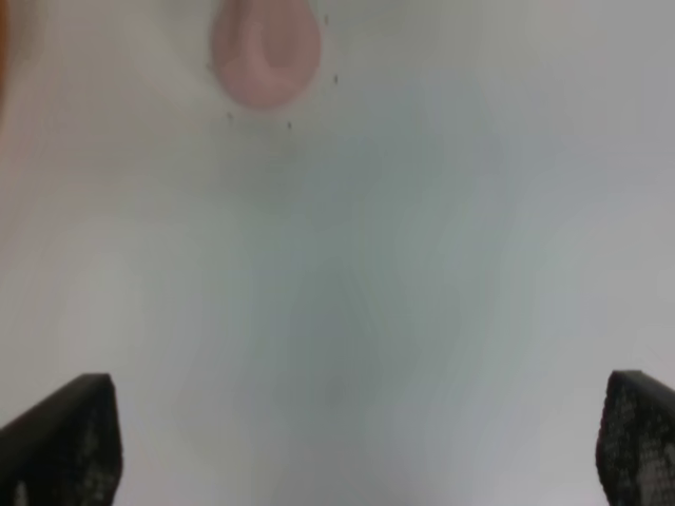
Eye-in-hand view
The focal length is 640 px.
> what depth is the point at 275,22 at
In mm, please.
364
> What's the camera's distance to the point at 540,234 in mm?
364
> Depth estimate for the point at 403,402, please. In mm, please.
355
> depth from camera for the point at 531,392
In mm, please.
356
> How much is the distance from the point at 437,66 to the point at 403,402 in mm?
193
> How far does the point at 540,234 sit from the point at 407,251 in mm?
75
